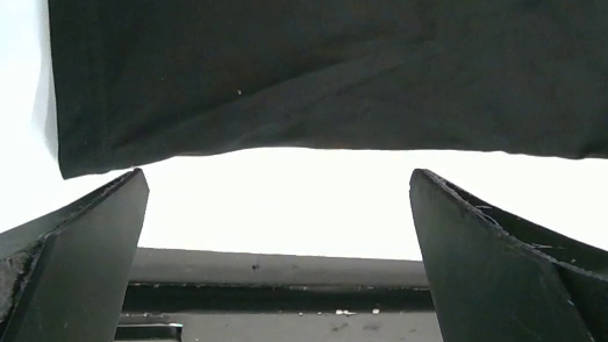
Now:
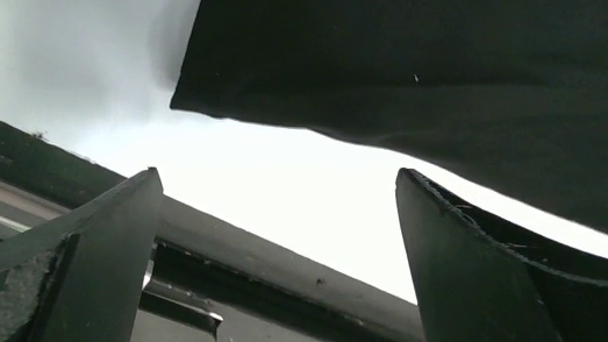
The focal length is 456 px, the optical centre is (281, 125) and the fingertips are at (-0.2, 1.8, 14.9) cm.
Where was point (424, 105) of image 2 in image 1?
[256, 108]
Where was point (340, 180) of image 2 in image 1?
[223, 185]
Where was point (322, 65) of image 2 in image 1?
[163, 108]
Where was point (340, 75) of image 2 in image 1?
[179, 110]
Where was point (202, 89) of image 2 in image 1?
[80, 157]
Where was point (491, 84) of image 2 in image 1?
[299, 75]
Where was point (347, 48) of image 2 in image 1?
[176, 89]
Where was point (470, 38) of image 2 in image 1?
[267, 50]
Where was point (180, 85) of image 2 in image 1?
[62, 159]
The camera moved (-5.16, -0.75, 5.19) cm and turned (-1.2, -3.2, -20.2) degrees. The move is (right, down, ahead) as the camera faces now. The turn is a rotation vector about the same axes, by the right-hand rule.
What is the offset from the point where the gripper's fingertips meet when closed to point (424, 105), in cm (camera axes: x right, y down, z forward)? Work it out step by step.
Match in image 1: (256, 108)
Lens distortion: small
Corrected for the turn = (256, 108) rotated by (1.2, 3.2, 20.2) degrees = (290, 95)
Shift in x = 290 - 424 = -134 px
Pixels from centre = 290 - 281 = 9 px
Depth = (focal length * move right - pixels from centre * move ahead) / shift = (456 * (-5.16) - 9 * 5.19) / (-134) = (-2352.96 - 46.71) / (-134) = -2399.67 / (-134) = 17.9 cm
Right of the camera = (x - centre x) * depth / focal length = (424 - 281) * 17.9 / 456 = 5.6 cm
Down from the camera = (y - centre y) * depth / focal length = (105 - 125) * 17.9 / 456 = -0.8 cm
Offset = (right, down, depth) - fingertips = (5.6, -0.8, 17.9) - (-0.2, 1.8, 14.9) = (5.8, -2.6, 3.0) cm
Between the fingers? no
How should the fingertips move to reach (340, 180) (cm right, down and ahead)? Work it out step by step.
Match in image 1: (223, 185)
Lens distortion: small
Corrected for the turn = (223, 185) rotated by (1.2, 3.2, 20.2) degrees = (233, 156)
Shift in x = 233 - 340 = -107 px
Pixels from centre = 233 - 281 = -48 px
Depth = (focal length * move right - pixels from centre * move ahead) / shift = (456 * (-5.16) - (-48) * 5.19) / (-107) = (-2352.96 - (-249.12)) / (-107) = -2103.84 / (-107) = 19.7 cm
Right of the camera = (x - centre x) * depth / focal length = (340 - 281) * 19.7 / 456 = 2.5 cm
Down from the camera = (y - centre y) * depth / focal length = (180 - 125) * 19.7 / 456 = 2.4 cm
Offset = (right, down, depth) - fingertips = (2.5, 2.4, 19.7) - (-0.2, 1.8, 14.9) = (2.7, 0.6, 4.8) cm
Between the fingers? no
